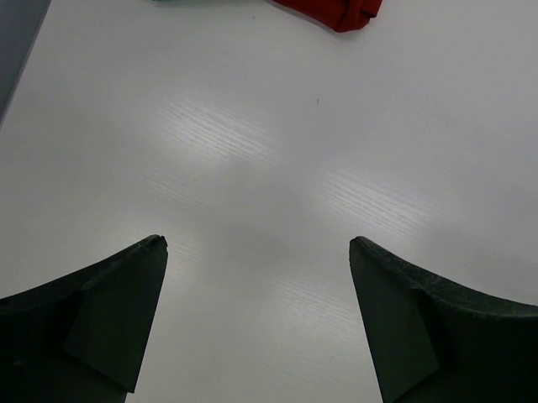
The cloth @ (342, 16): still ahead of the fingertips after they advance 0.6 meters in the direction they face? No
How far does the cloth @ (342, 16) sit to either side of the jaws? A rough figure will do. Right by 0.08 meters
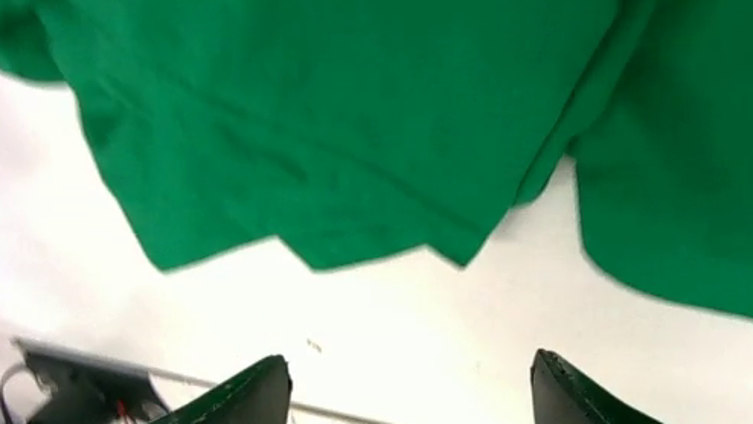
The green cloth @ (348, 87): still ahead of the fingertips after they advance 0.2 meters in the direction they face? No
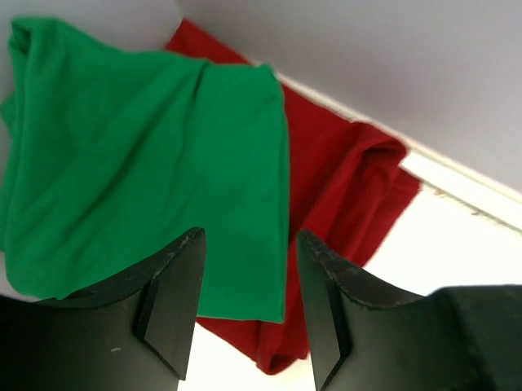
The green cloth @ (139, 148): still ahead of the fingertips after they advance 0.2 meters in the direction they face? No
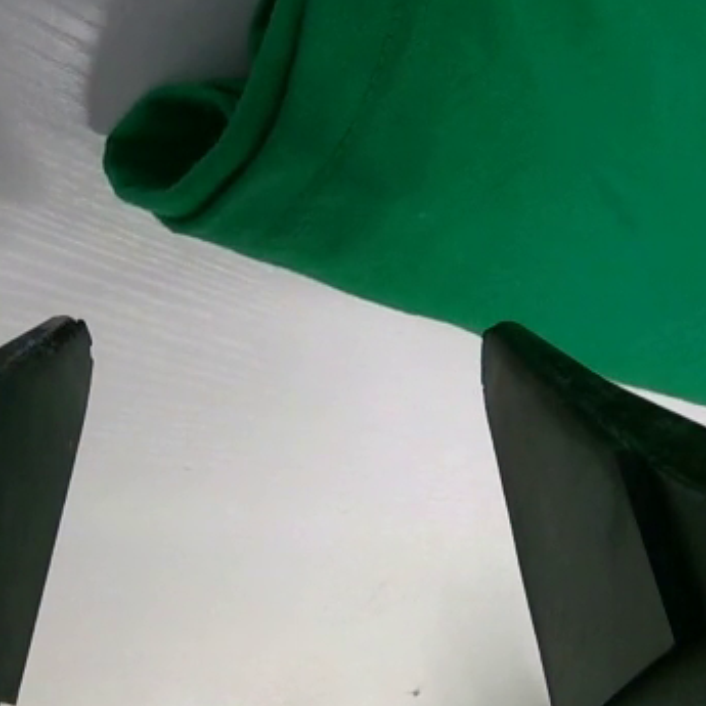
The green cloth @ (610, 41): still ahead of the fingertips after they advance 0.1 meters in the direction they face? No
